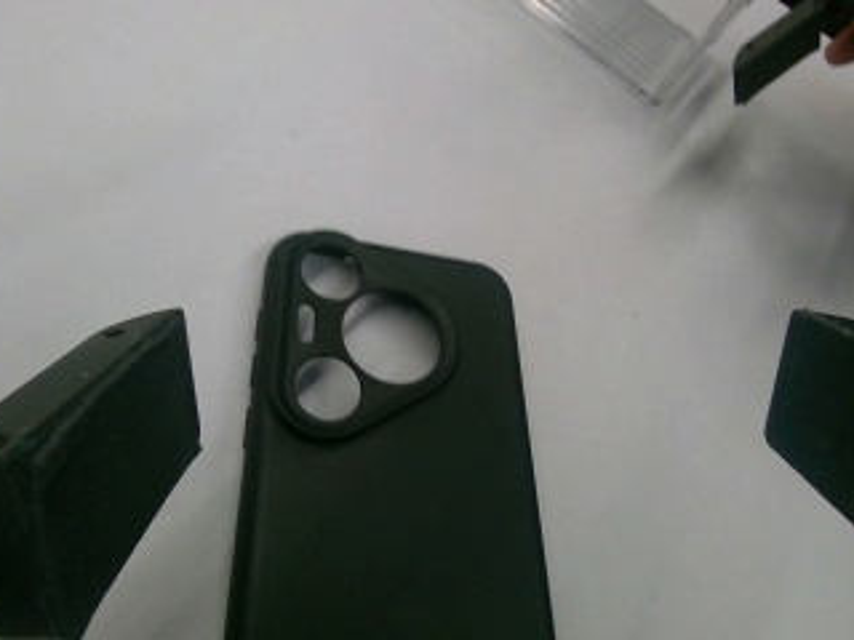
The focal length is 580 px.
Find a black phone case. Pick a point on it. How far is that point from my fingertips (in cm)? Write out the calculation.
Where the fingertips would meet: at (470, 330), depth ≈ 11.2 cm
Black phone case: at (388, 550), depth ≈ 13.6 cm
Forward = object depth - fingertip depth = 13.6 - 11.2 = 2.4 cm
Right of the fingertips ≈ -1.7 cm
Down from the fingertips ≈ 5.2 cm
Distance = √(forward² + right² + down²) = √(2.4² + (-1.7)² + 5.2²) = 6.0 cm
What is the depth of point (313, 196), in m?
0.193
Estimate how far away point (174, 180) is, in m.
0.178
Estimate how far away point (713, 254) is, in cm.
25.2
